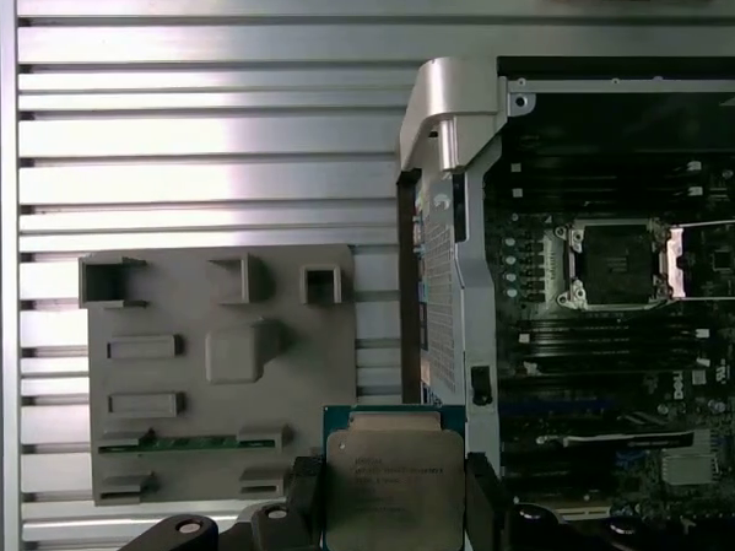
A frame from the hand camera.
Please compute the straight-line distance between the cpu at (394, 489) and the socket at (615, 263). 32.9 centimetres
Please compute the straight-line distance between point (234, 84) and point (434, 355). 28.3 centimetres
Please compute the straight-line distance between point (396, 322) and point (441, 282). 11.9 centimetres
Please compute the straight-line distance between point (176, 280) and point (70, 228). 10.2 centimetres
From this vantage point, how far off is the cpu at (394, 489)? 14.8 centimetres
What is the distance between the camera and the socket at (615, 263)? 40.1 centimetres
